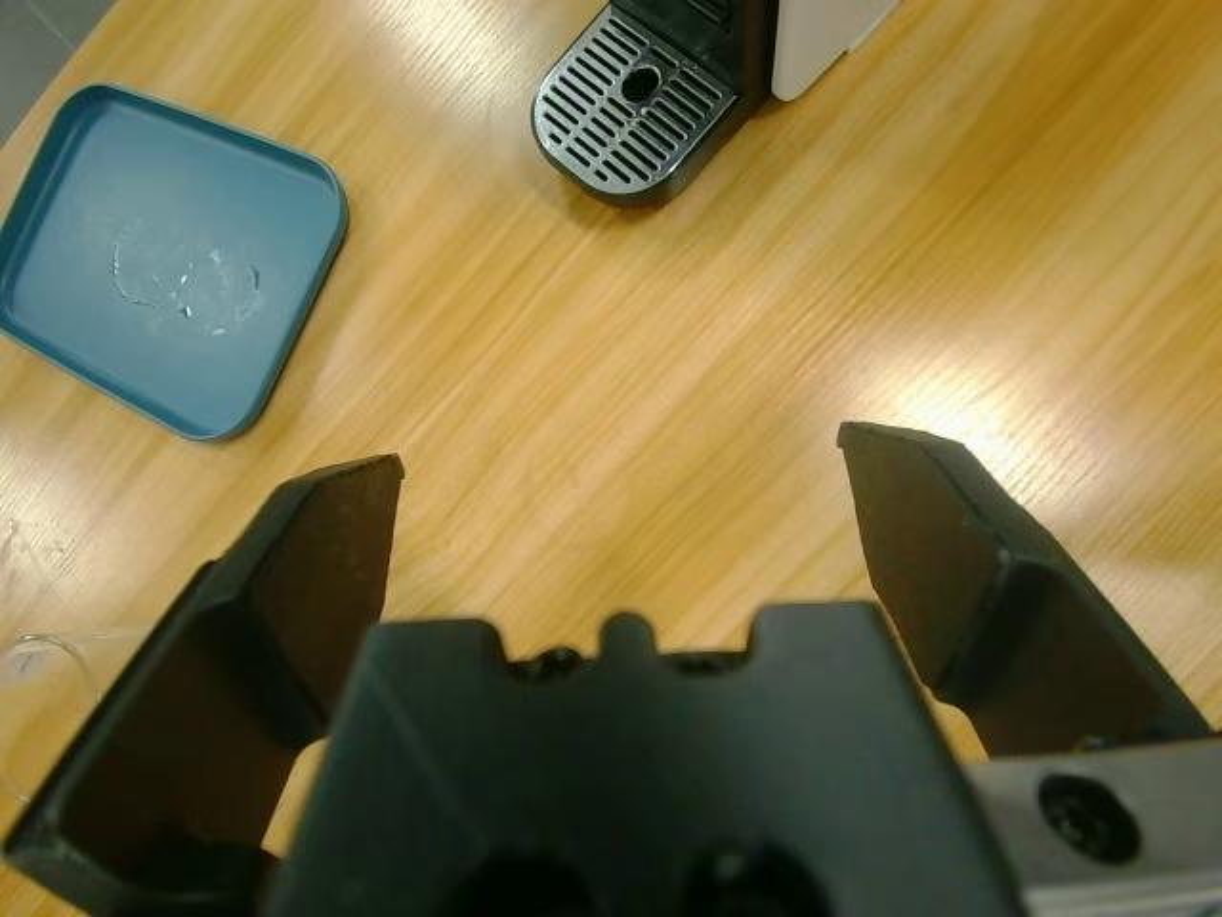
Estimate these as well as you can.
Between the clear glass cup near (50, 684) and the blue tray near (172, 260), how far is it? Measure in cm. 26.1 centimeters
